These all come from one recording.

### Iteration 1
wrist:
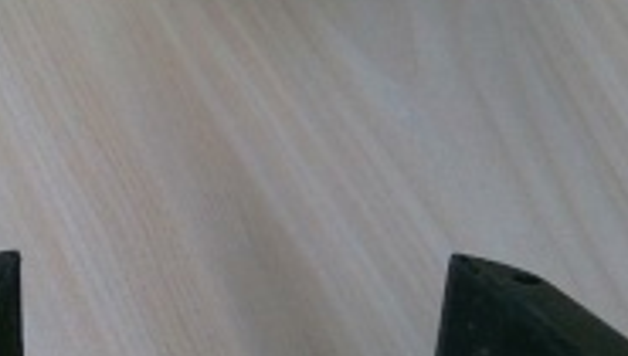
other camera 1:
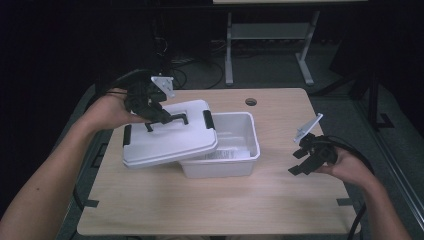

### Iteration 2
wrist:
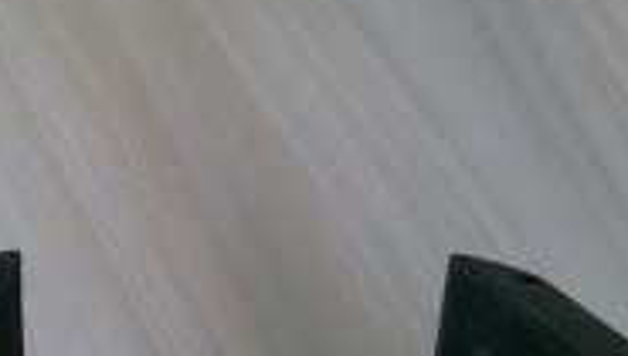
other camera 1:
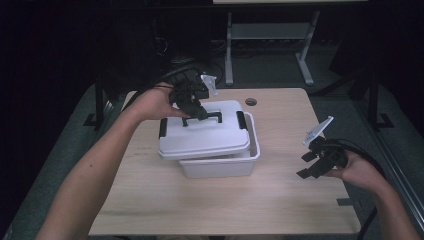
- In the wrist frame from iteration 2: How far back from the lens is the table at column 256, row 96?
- 204 millimetres
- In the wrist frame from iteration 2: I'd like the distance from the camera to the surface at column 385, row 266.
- 199 millimetres
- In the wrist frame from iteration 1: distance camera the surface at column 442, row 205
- 205 millimetres
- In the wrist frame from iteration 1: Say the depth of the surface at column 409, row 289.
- 200 millimetres
